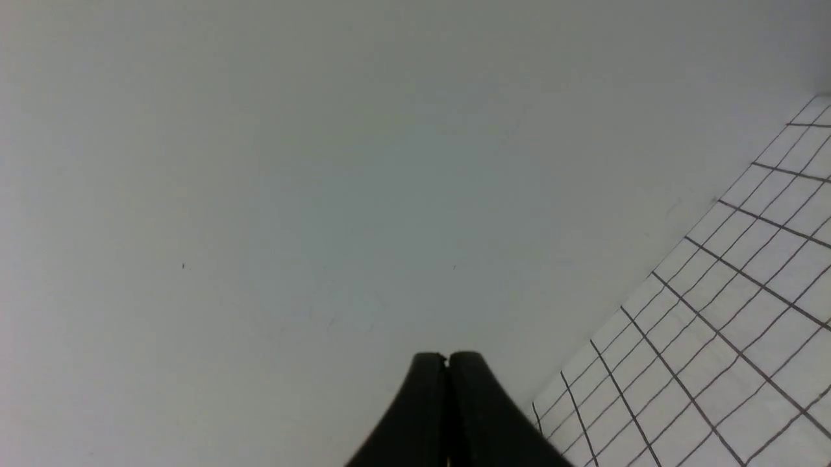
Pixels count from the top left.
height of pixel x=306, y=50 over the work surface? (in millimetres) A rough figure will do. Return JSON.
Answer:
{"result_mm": 404}
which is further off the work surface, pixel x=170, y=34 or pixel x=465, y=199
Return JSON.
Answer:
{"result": "pixel x=170, y=34"}
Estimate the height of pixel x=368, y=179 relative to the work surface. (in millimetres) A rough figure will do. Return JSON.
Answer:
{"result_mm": 287}
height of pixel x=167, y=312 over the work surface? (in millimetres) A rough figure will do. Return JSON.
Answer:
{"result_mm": 375}
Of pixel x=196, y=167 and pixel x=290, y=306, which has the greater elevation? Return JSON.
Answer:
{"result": "pixel x=196, y=167"}
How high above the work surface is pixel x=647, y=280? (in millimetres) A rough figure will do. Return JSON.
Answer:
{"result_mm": 0}
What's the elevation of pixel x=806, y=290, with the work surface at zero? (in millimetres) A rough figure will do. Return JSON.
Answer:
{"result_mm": 0}
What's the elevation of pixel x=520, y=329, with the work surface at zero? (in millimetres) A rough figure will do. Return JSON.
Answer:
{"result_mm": 64}
